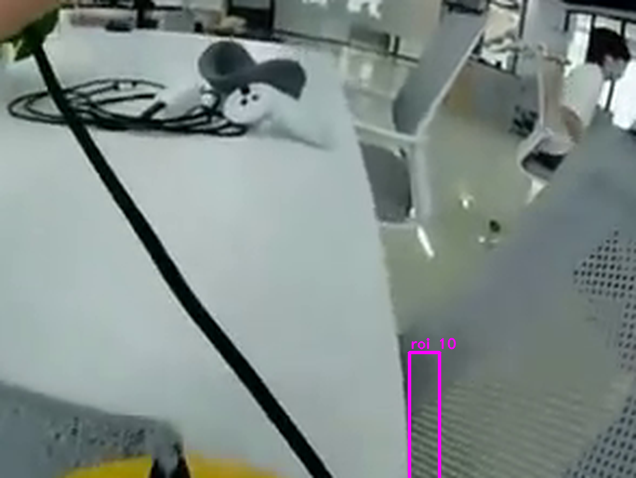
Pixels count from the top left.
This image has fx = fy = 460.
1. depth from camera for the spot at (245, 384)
Depth: 20.9 cm.
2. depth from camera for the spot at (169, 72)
Around 82.1 cm.
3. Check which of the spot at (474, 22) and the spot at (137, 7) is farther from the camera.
Looks like the spot at (137, 7).
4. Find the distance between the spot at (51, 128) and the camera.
I'd say 44.4 cm.
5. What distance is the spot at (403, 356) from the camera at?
Roughly 27.3 cm.
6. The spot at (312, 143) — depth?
The camera is 56.1 cm from the spot at (312, 143).
